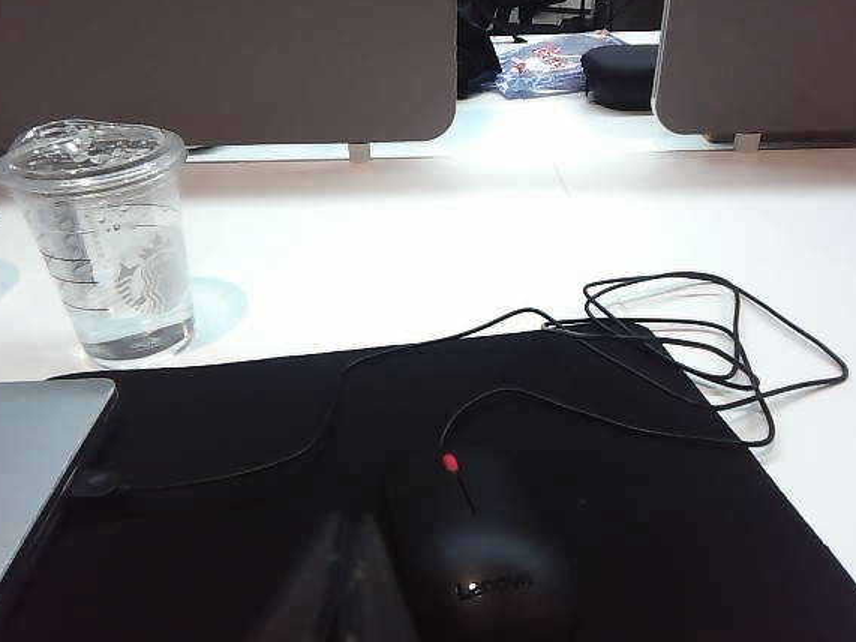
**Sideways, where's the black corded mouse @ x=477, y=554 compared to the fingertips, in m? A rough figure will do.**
0.03 m to the right

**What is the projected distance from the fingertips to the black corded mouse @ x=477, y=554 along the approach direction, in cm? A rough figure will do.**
9 cm

